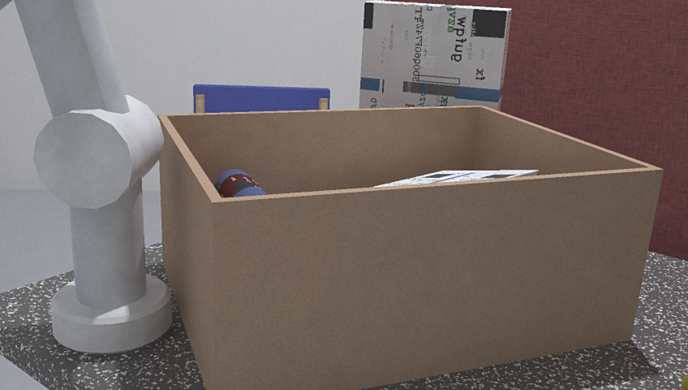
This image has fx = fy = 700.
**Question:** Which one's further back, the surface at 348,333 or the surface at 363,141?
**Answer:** the surface at 363,141

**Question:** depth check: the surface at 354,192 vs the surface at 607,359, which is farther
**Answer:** the surface at 607,359

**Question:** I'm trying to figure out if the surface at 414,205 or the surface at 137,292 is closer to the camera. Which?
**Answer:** the surface at 414,205

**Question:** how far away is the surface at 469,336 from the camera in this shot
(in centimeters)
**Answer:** 59.6 cm

